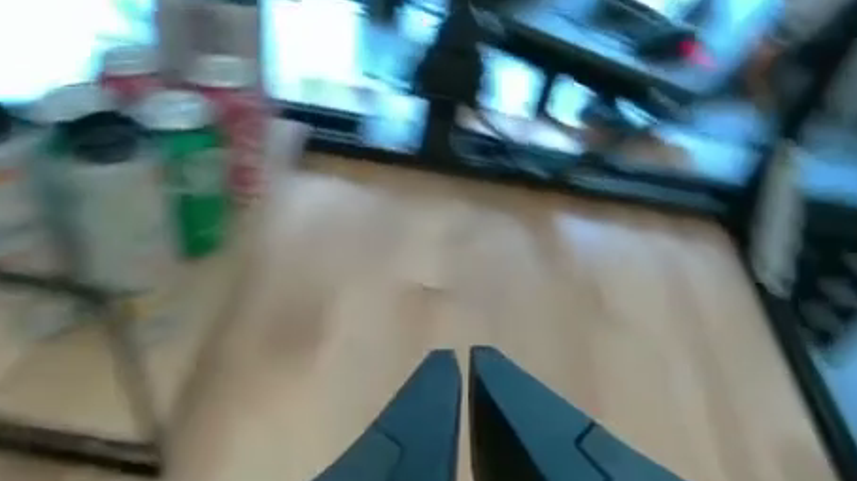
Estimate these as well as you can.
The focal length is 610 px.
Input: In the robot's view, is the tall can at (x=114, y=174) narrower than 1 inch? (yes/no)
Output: no
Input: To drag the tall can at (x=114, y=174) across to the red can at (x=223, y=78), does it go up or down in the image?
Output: up
